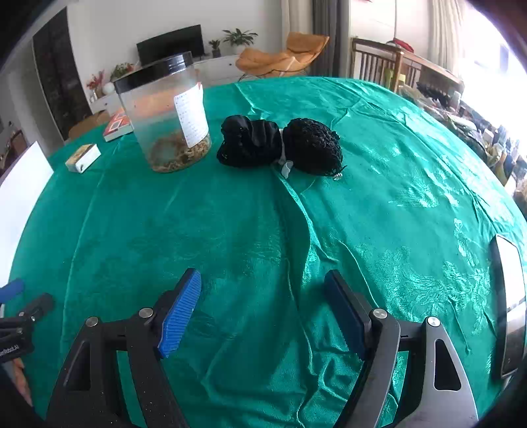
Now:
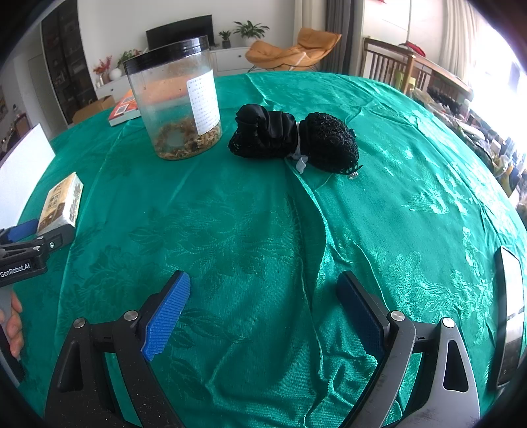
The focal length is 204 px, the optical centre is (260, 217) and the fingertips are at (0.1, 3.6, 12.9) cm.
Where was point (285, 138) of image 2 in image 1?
[268, 145]
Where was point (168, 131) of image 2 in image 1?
[160, 145]
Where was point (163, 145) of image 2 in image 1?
[156, 158]
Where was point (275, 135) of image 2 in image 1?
[259, 143]
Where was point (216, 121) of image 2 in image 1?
[205, 133]
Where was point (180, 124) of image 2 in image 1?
[171, 138]
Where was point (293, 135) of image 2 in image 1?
[276, 142]
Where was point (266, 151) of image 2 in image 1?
[252, 159]
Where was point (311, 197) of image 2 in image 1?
[295, 200]
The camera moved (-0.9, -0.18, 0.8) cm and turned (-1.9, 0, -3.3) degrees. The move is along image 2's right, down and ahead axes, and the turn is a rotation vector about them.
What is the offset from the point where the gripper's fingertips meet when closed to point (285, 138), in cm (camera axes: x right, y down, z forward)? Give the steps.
Same point in image 1: (268, 145)
Lens distortion: small
Without the rotation = (268, 145) rotated by (1.9, 0, 3.3) degrees = (272, 138)
Disparity in x = 272 - 285 = -13 px
Pixels from centre = 272 - 260 = 12 px
Depth = (focal length * move right - pixels from centre * move ahead) / disparity = (204 * (-0.9) - 12 * 0.8) / (-13) = (-183.6 - 9.6) / (-13) = -193.2 / (-13) = 14.9 cm
Right of the camera: about 1.9 cm
Down from the camera: about -6.2 cm
Offset = (right, down, depth) - fingertips = (1.9, -6.2, 14.9) - (0.1, 3.6, 12.9) = (1.8, -9.8, 2.0) cm
Would closing now pinch that exact spot? no
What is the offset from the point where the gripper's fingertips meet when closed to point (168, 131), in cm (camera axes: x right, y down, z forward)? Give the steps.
Same point in image 1: (160, 145)
Lens distortion: too large to triangulate
Depth by eye: about 16.6 cm
Right of the camera: about -8.7 cm
Down from the camera: about -8.1 cm
Offset = (right, down, depth) - fingertips = (-8.7, -8.1, 16.6) - (0.1, 3.6, 12.9) = (-8.8, -11.7, 3.7) cm
Would closing now pinch that exact spot? no
